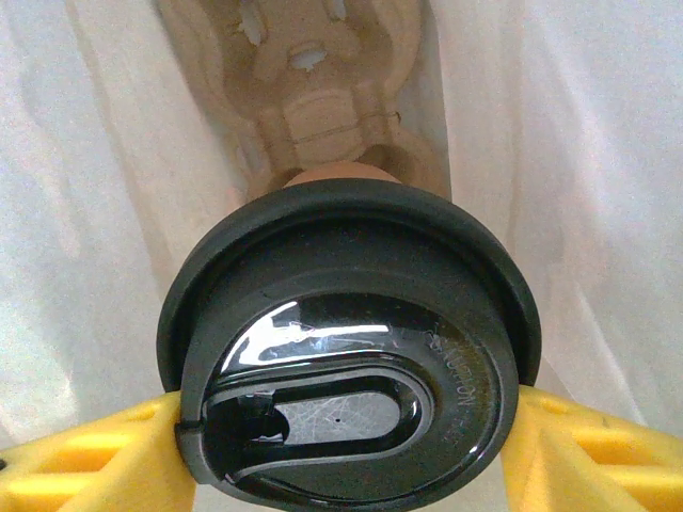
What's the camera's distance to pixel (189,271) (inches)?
3.3 inches
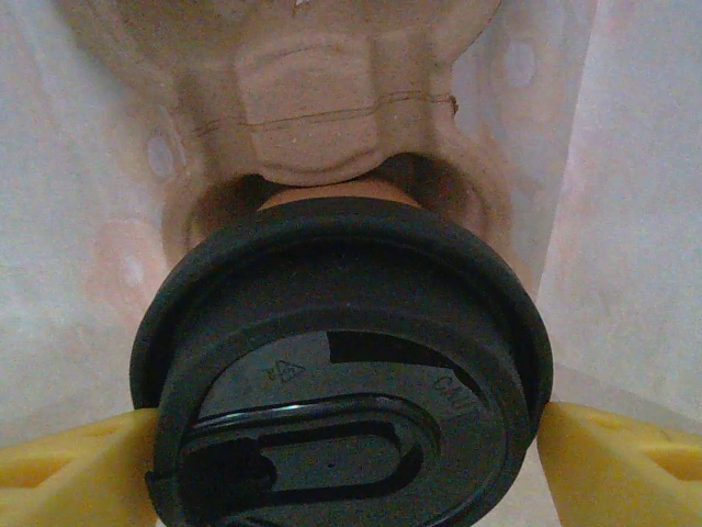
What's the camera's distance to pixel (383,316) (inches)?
2.8 inches
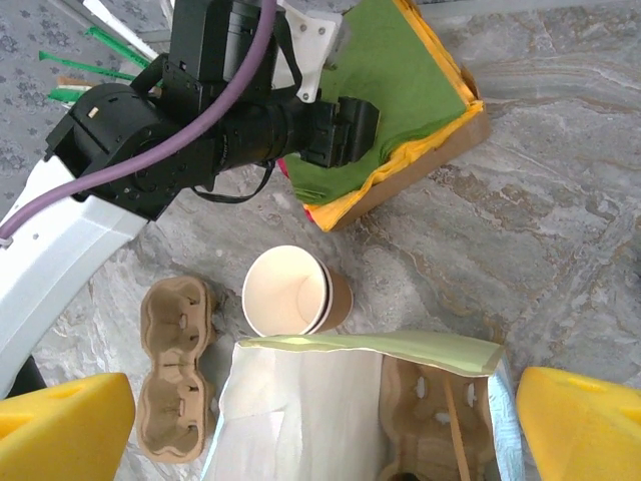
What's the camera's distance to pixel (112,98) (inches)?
9.8 inches
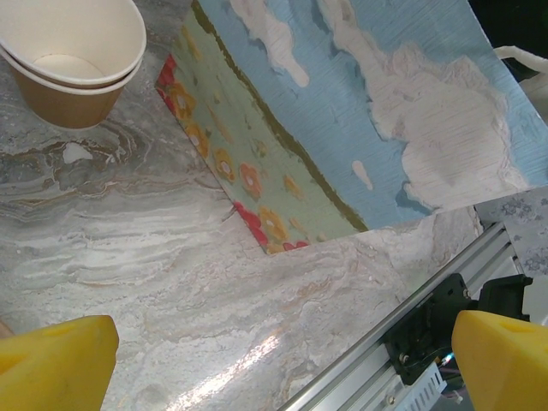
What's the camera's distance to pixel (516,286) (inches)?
14.4 inches
